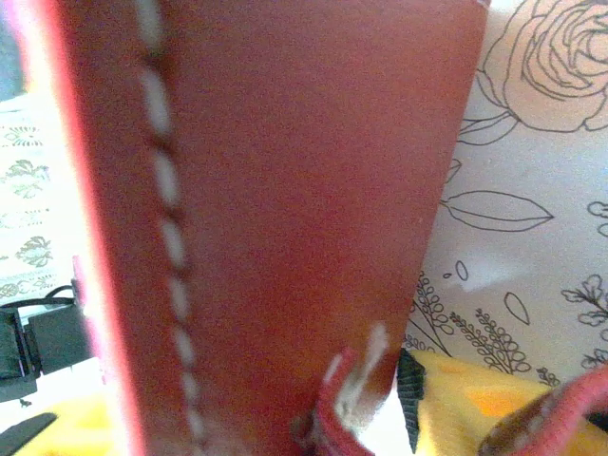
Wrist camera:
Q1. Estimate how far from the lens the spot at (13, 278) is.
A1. The spot at (13, 278) appears at a camera distance of 25.3 inches.

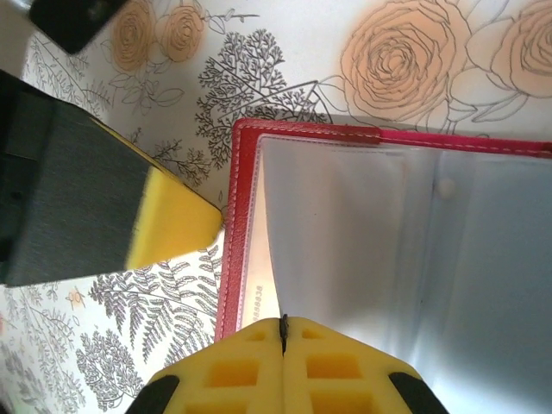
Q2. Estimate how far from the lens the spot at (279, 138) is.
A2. The spot at (279, 138) appears at a camera distance of 5.2 inches.

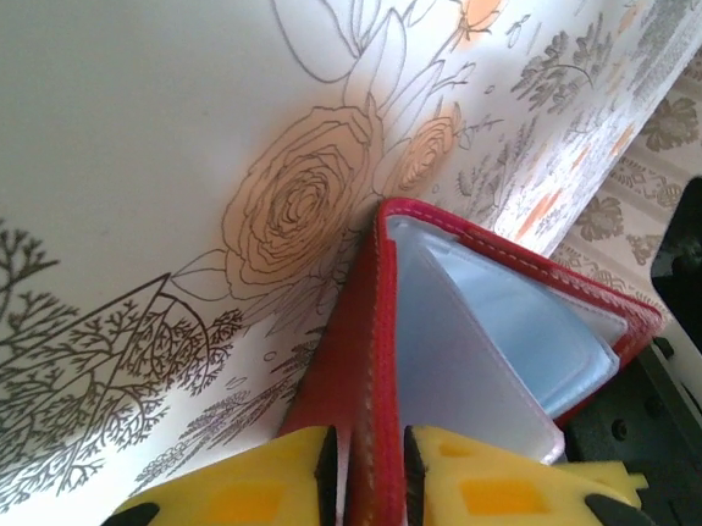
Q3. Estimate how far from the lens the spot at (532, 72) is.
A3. The spot at (532, 72) appears at a camera distance of 5.6 inches.

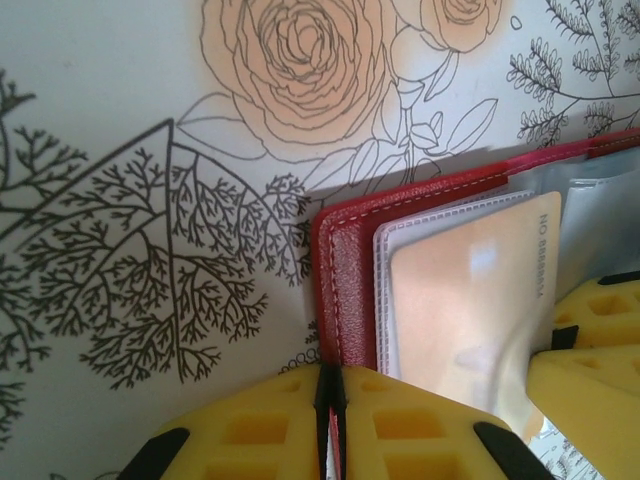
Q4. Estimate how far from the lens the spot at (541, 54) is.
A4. The spot at (541, 54) appears at a camera distance of 4.1 inches.

